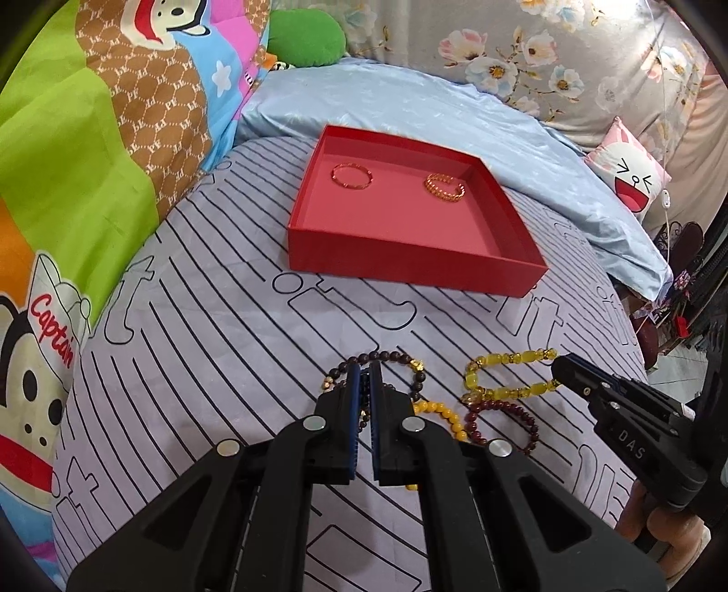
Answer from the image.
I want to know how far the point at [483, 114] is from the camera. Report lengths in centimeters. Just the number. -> 69.6
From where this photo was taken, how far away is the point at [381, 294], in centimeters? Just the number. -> 23.8
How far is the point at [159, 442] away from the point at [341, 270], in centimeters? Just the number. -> 19.9
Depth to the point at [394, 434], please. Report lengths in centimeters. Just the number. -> 7.0
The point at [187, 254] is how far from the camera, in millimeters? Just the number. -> 224
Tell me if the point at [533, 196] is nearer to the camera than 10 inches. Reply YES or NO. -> NO
